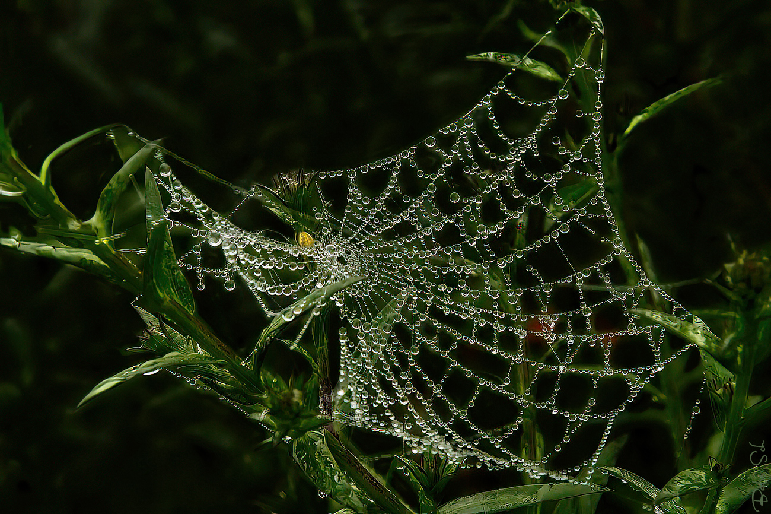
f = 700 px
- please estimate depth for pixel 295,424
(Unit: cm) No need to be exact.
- That's 13 cm.
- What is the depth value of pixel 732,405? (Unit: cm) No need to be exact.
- Its depth is about 16 cm.
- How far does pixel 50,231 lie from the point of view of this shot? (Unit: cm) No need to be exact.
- Depth: 12 cm.
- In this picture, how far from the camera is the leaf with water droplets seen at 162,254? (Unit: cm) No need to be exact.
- Depth: 12 cm.
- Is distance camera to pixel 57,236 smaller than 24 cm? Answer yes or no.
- Yes.
